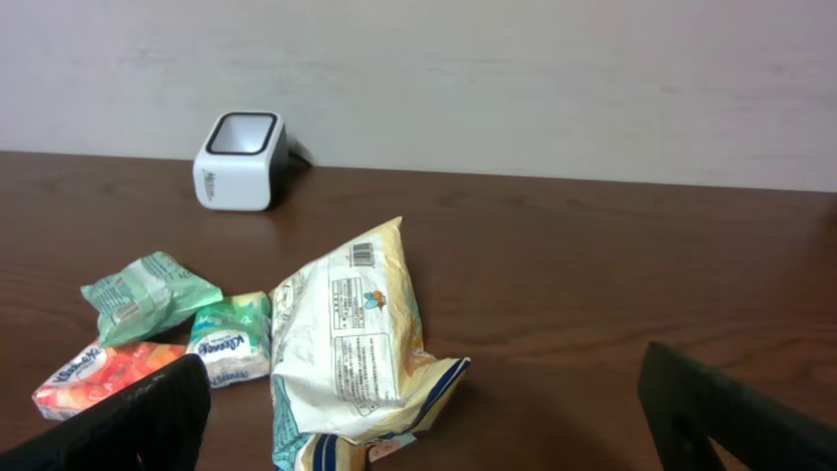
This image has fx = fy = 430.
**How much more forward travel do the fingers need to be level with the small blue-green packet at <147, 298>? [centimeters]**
About 18.1 cm along the axis.

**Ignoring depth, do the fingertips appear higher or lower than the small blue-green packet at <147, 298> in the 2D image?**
In the 2D image, the fingertips appear lower than the small blue-green packet at <147, 298>.

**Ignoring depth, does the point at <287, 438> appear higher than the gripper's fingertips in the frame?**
No.

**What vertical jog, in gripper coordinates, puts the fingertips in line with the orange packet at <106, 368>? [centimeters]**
For the arm to point straight at the orange packet at <106, 368>, its up/down shift in the gripper frame is 11.7 cm down.

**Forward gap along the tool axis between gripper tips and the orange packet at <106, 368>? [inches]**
5.3 in ahead.

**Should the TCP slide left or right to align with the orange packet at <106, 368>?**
Left, judging by the image.

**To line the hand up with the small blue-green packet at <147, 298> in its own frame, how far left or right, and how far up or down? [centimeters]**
It's 19.2 cm to the left and 9.6 cm down.

